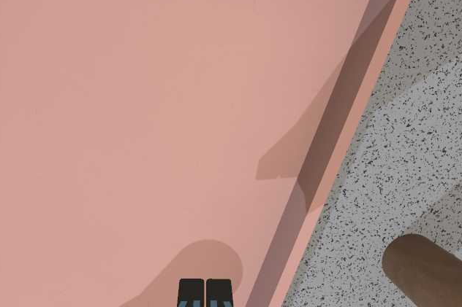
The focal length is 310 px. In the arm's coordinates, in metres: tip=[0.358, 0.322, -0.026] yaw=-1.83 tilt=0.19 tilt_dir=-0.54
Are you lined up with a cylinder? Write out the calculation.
Cylinder: at (438, 276)
Spot straight below the gripper: (202, 248)
Gap right in the picture ≈ 0.093 m
Gap up in the picture ≈ 0.001 m
Picture right, in the arm's axes = (cos(yaw), sin(yaw)) = (cos(-1.83), sin(-1.83)) = (-0.256, -0.967)
Picture up, in the arm's axes = (-sin(yaw), cos(yaw)) = (0.967, -0.256)
Move = gap right · picture right + gap up · picture up = 0.093 · (-0.256, -0.967) + 0.001 · (0.967, -0.256) = (-0.023, -0.090) m
Goal = tip + move = (0.358, 0.322) + (-0.023, -0.090) = (0.335, 0.232) m
Length of the move = √((-0.023)² + (-0.090)²) = 0.093 m
Lined up (within 0.02 m)? 0.093 ≥ 0.02, so no
